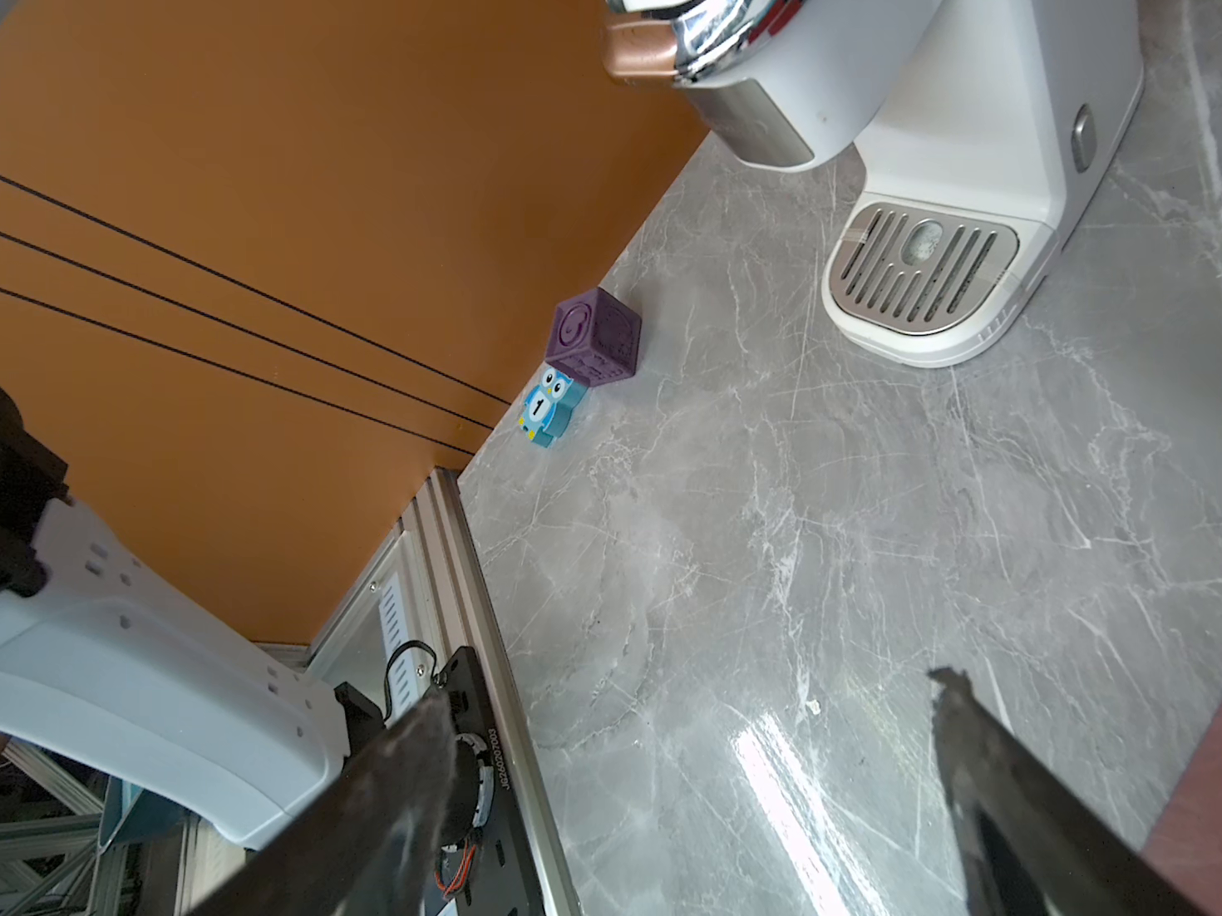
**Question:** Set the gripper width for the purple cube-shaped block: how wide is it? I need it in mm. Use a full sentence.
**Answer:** The purple cube-shaped block measures 75mm across.

